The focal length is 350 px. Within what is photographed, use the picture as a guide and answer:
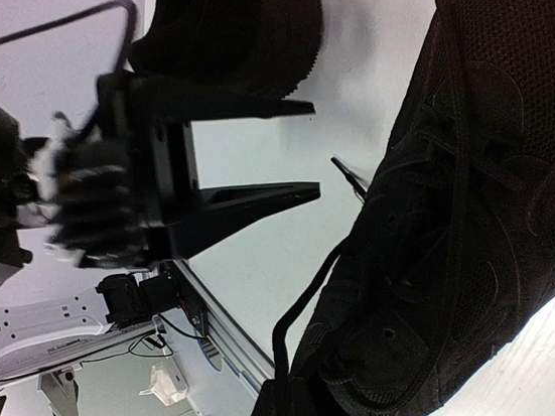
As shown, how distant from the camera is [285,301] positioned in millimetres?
338

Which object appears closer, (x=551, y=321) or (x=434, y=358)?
(x=434, y=358)

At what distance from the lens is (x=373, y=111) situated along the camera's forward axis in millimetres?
202

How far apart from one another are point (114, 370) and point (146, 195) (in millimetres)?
1464

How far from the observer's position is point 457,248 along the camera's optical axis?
0.308ft

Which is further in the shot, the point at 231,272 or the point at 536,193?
the point at 231,272

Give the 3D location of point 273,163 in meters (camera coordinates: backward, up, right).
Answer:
(-0.299, 0.038, -0.004)

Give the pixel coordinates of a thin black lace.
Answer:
[308,295]

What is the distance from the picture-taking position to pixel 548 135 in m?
0.08

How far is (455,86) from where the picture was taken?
0.301 ft

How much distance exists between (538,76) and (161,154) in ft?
0.50

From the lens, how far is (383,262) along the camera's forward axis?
0.367 feet

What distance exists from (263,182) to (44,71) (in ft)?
1.42

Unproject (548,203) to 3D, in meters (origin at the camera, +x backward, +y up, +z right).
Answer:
(-0.083, 0.002, 0.082)

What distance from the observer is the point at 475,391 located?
0.582 ft

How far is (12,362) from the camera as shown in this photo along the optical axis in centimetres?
59.2

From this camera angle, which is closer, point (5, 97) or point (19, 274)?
point (5, 97)

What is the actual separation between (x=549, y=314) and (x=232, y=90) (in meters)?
0.23
